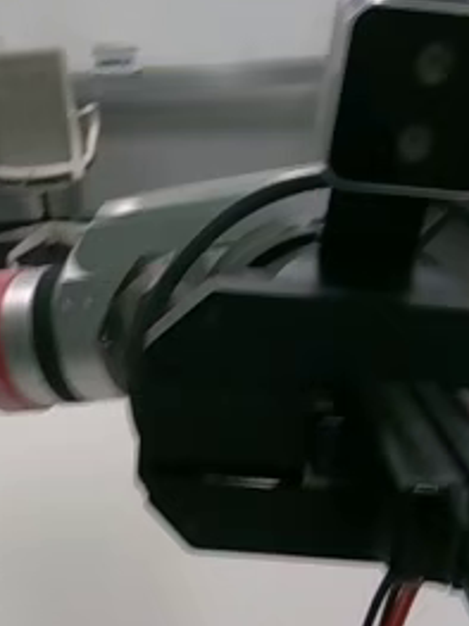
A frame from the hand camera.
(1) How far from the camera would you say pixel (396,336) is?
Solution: 0.220 m
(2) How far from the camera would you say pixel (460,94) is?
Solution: 0.228 m
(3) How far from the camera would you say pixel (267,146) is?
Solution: 5.350 m
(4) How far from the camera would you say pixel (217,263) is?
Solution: 0.325 m
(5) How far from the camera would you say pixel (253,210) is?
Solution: 0.318 m
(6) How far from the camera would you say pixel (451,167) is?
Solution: 0.237 m
